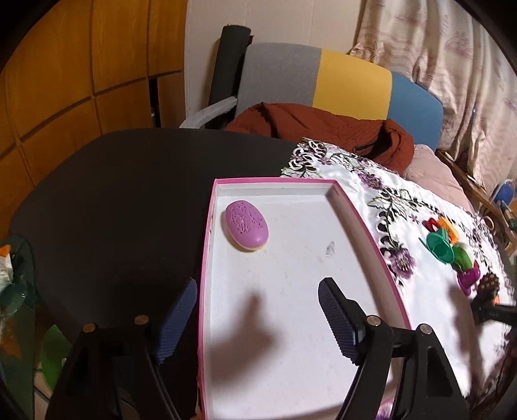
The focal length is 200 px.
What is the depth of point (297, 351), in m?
0.152
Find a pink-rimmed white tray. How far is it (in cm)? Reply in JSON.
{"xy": [365, 225], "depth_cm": 22.7}
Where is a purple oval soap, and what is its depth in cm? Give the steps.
Pixel: (247, 225)
Opposite edges: (229, 233), (263, 217)
Size in pixels = sqrt((263 - 229)**2 + (233 - 217)**2) = 38 px
True size ~ 4.4 cm
Depth = focal length * true size / size in pixels = 200 * 4.4 / 38 = 23.2 cm
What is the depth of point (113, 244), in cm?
21.9
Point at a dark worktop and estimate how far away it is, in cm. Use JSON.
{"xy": [129, 193], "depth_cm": 29.1}
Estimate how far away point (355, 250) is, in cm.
23.7
